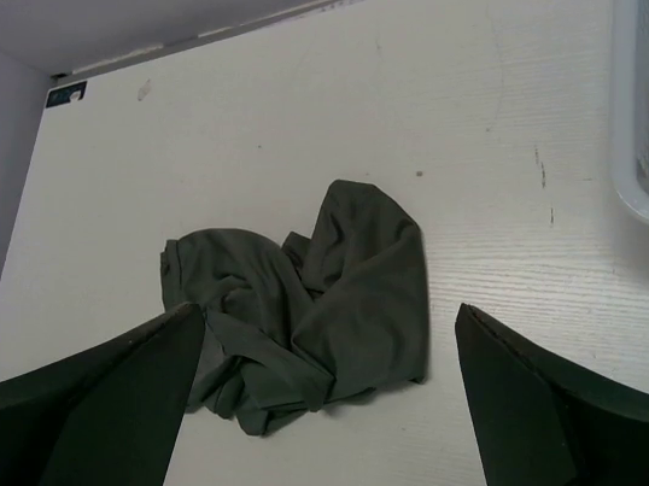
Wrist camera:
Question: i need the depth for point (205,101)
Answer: From the viewpoint of this photo, point (205,101) is 64.0 cm away.

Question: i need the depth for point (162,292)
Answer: From the viewpoint of this photo, point (162,292) is 58.9 cm away.

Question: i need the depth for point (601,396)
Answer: From the viewpoint of this photo, point (601,396) is 7.5 cm away.

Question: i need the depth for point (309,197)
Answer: From the viewpoint of this photo, point (309,197) is 51.1 cm away.

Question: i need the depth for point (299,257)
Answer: From the viewpoint of this photo, point (299,257) is 48.2 cm away.

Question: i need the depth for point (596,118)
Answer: From the viewpoint of this photo, point (596,118) is 37.9 cm away.

